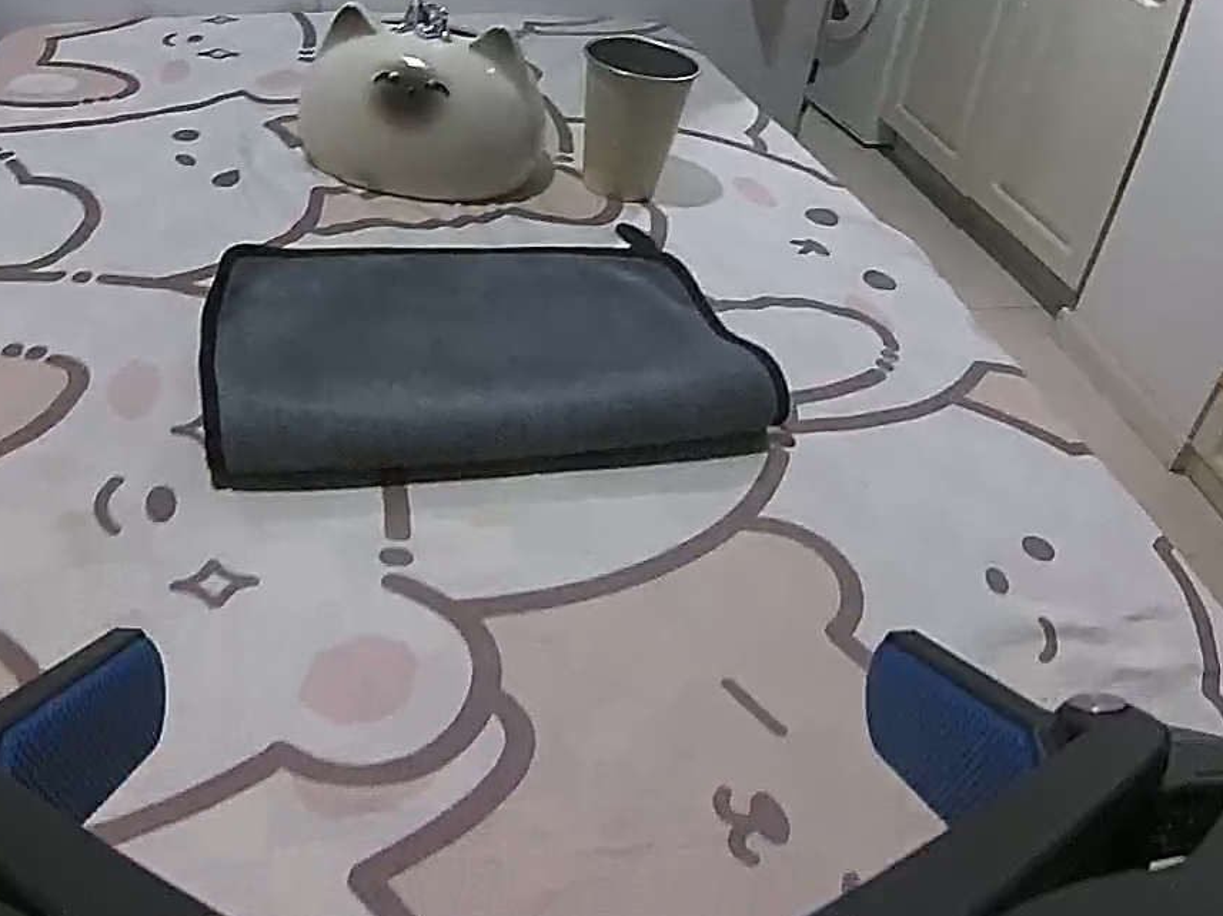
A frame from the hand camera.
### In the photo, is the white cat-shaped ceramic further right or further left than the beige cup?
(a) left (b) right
a

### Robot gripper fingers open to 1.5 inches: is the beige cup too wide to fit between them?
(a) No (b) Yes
b

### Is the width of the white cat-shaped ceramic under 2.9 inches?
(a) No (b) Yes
a

